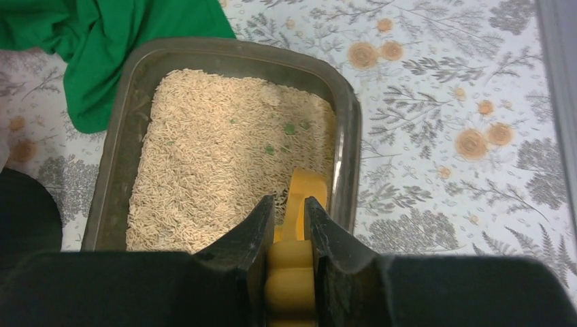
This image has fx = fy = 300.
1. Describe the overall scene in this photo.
A grey-brown tray filled with beige pellets sits on a white surface printed with flowers and leaves, with green cloth at its upper left corner. A black gripper reaches in from the bottom of the picture, with something yellow between its jaws. Dark objects are partly visible at the left edge.
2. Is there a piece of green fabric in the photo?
Yes, there is.
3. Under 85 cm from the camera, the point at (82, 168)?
Yes.
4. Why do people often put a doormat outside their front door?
It lets people wipe dirt and moisture off their shoes before coming inside.
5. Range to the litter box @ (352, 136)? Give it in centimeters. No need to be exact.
~29 cm.
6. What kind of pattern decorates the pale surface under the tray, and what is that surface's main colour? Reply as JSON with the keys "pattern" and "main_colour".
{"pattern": "floral and leafy", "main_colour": "white"}
